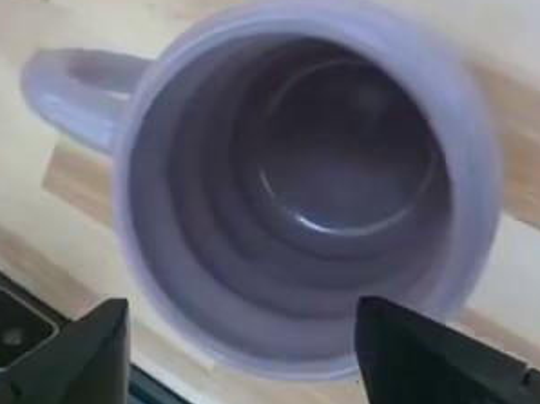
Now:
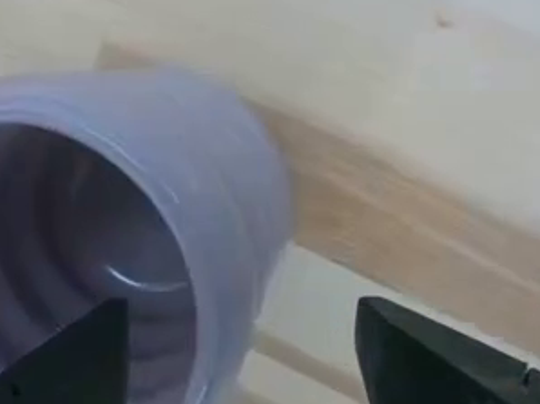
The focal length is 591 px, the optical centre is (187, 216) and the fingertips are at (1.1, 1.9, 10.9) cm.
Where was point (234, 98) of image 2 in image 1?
[447, 47]
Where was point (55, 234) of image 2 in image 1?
[246, 173]
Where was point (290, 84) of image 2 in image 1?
[497, 36]
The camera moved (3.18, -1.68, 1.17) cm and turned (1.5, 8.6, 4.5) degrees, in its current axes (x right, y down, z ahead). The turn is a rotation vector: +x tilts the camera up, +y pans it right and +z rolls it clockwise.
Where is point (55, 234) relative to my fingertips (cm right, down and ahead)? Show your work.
In image 1: (246, 173)
Lens distortion: small
Corrected for the turn = (246, 173) rotated by (-1.5, -8.6, -4.5) degrees = (154, 188)
Parallax in x = 154 − 55 = 99 px
Pixels from centre = 154 − 187 = -33 px
Depth = (focal length × move right − pixels from centre × move ahead) / parallax = (591 × 3.18 − (-33) × 1.17) / 99 = (1879.38 − (-38.61)) / 99 = 1917.99 / 99 = 19.4 cm
Right of the camera = (x − centre x) × depth / focal length = (55 − 187) × 19.4 / 591 = -4.3 cm
Down from the camera = (y − centre y) × depth / focal length = (234 − 216) × 19.4 / 591 = 0.6 cm
From the fingertips = (right, down, depth) − fingertips = (-4.3, 0.6, 19.4) − (1.1, 1.9, 10.9) = (-5.4, -1.3, 8.5) cm
Would the fingertips close on that exact spot? no
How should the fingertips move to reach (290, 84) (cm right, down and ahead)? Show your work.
In image 1: (497, 36)
Lens distortion: small
Corrected for the turn = (497, 36) rotated by (-1.5, -8.6, -4.5) degrees = (377, 44)
Parallax in x = 377 − 290 = 87 px
Pixels from centre = 377 − 187 = 190 px
Depth = (focal length × move right − pixels from centre × move ahead) / parallax = (591 × 3.18 − 190 × 1.17) / 87 = (1879.38 − 222.3) / 87 = 1657.08 / 87 = 19.0 cm
Right of the camera = (x − centre x) × depth / focal length = (290 − 187) × 19.0 / 591 = 3.3 cm
Down from the camera = (y − centre y) × depth / focal length = (84 − 216) × 19.0 / 591 = -4.2 cm
From the fingertips = (right, down, depth) − fingertips = (3.3, -4.2, 19.0) − (1.1, 1.9, 10.9) = (2.2, -6.1, 8.1) cm
Would the fingertips close on that exact spot? no
